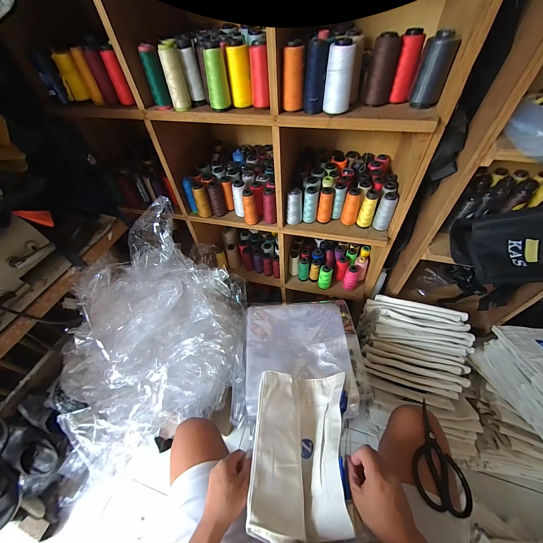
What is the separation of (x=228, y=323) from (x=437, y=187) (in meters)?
0.734

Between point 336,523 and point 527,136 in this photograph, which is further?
point 527,136

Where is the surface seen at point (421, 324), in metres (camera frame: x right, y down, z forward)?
(0.502, 0.178, 0.811)

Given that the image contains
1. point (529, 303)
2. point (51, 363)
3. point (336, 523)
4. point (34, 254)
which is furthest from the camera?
point (51, 363)

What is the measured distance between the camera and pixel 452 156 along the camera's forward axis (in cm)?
57.0

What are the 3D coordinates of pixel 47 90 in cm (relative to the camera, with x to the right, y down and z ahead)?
(-58.5, -47.2, 63.3)

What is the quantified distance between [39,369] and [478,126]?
159.7cm

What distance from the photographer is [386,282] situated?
37.23 inches

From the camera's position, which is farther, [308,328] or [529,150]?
[308,328]

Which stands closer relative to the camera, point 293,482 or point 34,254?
point 293,482

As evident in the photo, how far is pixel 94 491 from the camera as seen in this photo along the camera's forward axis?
88.1 centimetres

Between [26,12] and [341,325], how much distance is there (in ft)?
3.594

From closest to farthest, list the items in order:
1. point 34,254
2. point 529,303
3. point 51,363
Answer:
point 34,254 < point 529,303 < point 51,363

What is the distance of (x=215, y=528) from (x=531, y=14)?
97.4 cm

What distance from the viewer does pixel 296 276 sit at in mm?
1027

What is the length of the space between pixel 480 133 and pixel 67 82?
975 millimetres

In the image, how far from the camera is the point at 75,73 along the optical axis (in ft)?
1.982

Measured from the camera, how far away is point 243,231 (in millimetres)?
1070

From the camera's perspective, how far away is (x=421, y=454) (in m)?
0.475

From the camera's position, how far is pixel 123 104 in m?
0.617

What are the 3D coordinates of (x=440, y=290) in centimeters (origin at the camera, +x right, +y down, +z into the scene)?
(69.2, 7.6, 99.3)

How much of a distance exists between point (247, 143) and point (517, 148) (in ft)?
2.534

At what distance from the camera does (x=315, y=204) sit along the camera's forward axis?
2.418 ft
